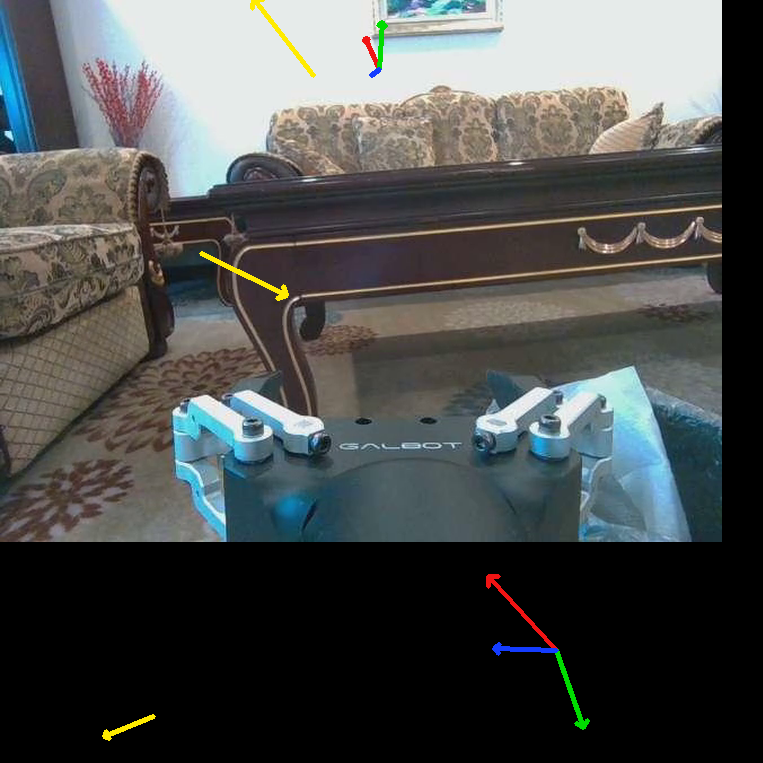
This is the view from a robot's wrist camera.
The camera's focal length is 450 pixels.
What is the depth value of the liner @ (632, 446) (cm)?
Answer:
40 cm, roughly.
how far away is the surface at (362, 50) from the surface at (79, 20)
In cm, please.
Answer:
roughly 162 cm
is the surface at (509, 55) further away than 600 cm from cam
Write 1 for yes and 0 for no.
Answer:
0
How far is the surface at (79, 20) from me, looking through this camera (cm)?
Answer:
The surface at (79, 20) sits about 251 cm away.
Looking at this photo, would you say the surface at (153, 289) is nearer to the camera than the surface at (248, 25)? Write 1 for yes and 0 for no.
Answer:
1
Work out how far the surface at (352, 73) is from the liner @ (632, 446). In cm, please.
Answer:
~267 cm
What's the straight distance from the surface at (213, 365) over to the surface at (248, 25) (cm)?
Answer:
Around 214 cm, point to point.
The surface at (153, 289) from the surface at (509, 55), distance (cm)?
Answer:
They're about 248 cm apart.
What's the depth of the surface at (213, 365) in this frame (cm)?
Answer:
It's about 135 cm away.
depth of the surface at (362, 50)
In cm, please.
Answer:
Somewhere near 265 cm.
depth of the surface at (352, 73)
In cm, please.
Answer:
Roughly 267 cm from the viewpoint.
